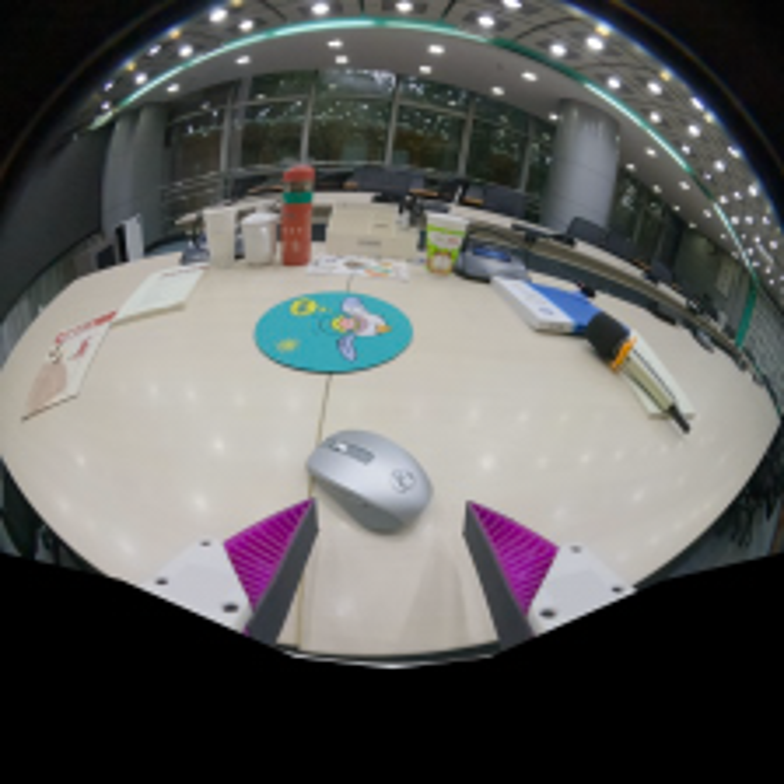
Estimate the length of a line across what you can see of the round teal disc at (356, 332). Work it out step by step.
True span ≈ 21.3 cm
Edges: (257, 332), (411, 332)
Span in pixels = 411 - 257 = 154 px
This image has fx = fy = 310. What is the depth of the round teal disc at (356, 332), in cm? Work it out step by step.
Distance from the camera = focal length * true span / span in pixels = 310 * 21.3 / 154 = 42.9 cm
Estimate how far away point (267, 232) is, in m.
0.537
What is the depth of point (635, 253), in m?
3.074
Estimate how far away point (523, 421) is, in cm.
31.4
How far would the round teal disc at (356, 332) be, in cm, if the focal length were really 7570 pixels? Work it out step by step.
Distance from the camera = focal length * true span / span in pixels = 7570 * 21.3 / 154 = 1047.0 cm
